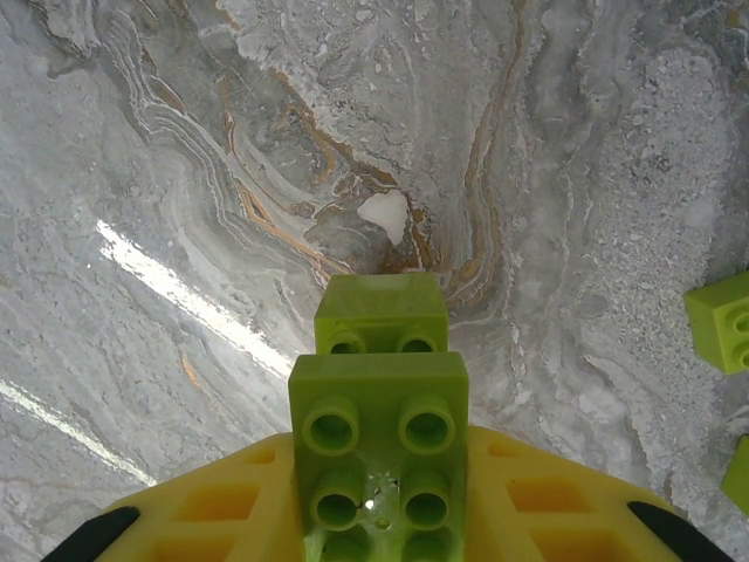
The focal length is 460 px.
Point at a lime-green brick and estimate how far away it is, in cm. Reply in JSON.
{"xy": [719, 305], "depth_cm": 17.8}
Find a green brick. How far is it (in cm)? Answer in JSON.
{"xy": [378, 418], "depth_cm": 7.9}
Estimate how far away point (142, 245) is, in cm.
18.6
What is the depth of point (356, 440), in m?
0.077
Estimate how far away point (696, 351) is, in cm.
20.0
